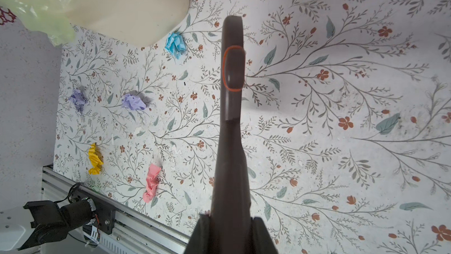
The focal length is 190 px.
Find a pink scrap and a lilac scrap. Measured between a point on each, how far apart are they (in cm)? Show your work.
Pink scrap: at (154, 169), depth ≈ 42.1 cm
Lilac scrap: at (131, 102), depth ≈ 45.4 cm
Offset across the image ≈ 16.0 cm
Depth offset = 45.4 − 42.1 = 3.3 cm
Straight-line distance = √(offset across the image² + depth offset²) = √(16.0² + 3.3²) = 16.3 cm
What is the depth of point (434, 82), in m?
0.234
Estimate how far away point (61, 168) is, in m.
0.619
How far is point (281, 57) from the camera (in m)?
0.317
